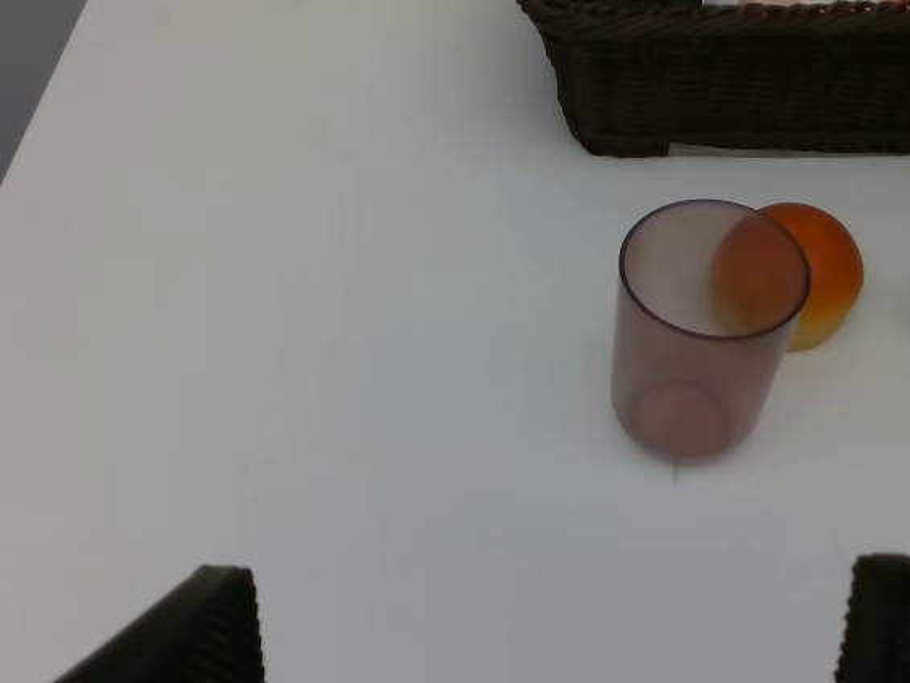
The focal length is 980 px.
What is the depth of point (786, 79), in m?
0.475
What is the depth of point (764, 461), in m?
0.428
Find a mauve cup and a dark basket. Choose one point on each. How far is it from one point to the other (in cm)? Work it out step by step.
Mauve cup: pixel (714, 276), depth ~ 40.6 cm
Dark basket: pixel (661, 70), depth ~ 47.0 cm
Gap in the image plane ~ 10.3 cm
Depth gap = 47.0 - 40.6 = 6.4 cm
Total distance = sqrt(gap in the image plane**2 + depth gap**2) = sqrt(10.3**2 + 6.4**2) = 12.1 cm
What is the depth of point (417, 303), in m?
0.481
